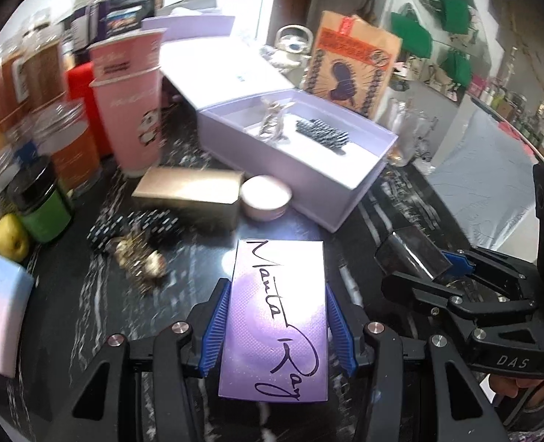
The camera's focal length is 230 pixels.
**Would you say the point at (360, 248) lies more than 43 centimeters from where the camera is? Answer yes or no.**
no

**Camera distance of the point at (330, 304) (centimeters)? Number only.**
10.0

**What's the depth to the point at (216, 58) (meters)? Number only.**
0.322

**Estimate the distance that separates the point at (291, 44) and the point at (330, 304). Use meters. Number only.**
0.604

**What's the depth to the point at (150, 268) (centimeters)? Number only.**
15.7

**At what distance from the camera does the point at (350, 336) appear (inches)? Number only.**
2.9

